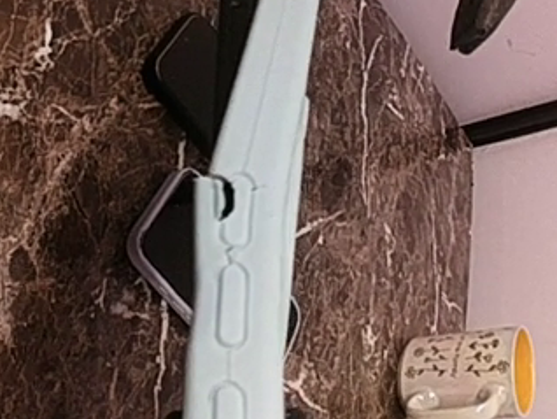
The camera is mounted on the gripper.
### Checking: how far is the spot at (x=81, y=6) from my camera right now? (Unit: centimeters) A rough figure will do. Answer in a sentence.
The spot at (x=81, y=6) sits 32 centimeters from the camera.

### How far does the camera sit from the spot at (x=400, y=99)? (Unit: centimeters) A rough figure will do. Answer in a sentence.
The estimated depth of the spot at (x=400, y=99) from the camera is 68 centimeters.

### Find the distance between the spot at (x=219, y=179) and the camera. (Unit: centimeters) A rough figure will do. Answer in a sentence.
Looking through the camera, the spot at (x=219, y=179) is about 8 centimeters away.

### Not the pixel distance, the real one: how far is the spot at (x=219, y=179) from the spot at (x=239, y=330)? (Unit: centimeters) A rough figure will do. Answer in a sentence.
distance from the spot at (x=219, y=179) to the spot at (x=239, y=330) is roughly 2 centimeters

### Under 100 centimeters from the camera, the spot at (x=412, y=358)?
Yep.

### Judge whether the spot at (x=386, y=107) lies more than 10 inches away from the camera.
Yep.

